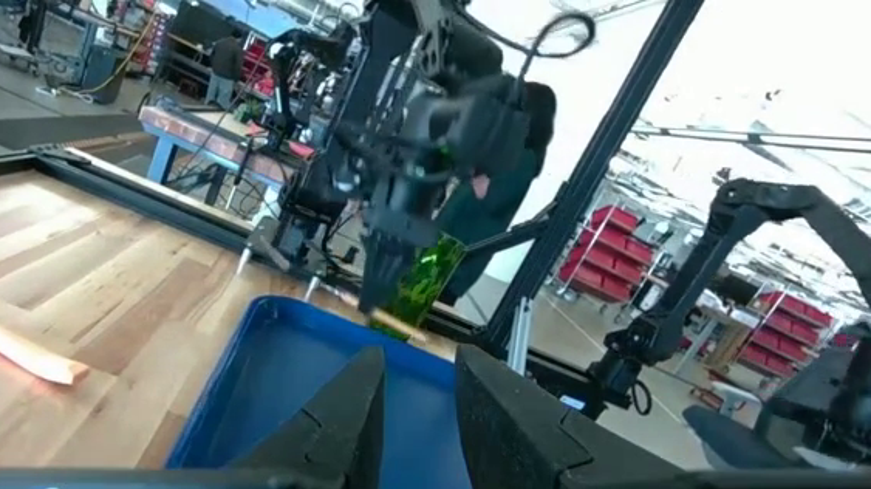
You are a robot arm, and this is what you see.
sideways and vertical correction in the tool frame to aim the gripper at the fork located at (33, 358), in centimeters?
The sideways and vertical offset from the gripper's axis to the fork located at (33, 358) is 25.6 centimetres to the left and 11.5 centimetres down.
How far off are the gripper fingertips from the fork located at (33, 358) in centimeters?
Measured from the fingertips, the fork located at (33, 358) is 35.3 centimetres away.
